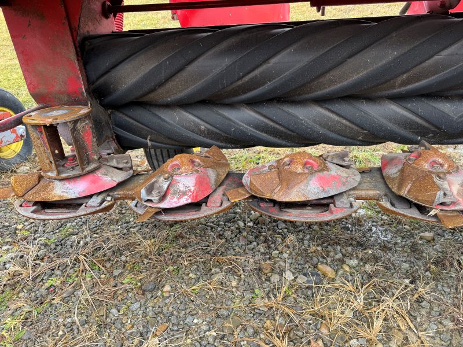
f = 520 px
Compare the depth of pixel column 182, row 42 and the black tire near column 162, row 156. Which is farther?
I'd go with the black tire near column 162, row 156.

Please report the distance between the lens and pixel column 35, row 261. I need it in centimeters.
Around 251.9 cm.

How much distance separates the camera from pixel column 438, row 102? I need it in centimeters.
About 206.9 cm.

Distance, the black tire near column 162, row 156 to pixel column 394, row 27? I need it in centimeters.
They're about 137.5 cm apart.

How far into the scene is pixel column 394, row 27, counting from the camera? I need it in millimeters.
Its depth is about 1985 mm.

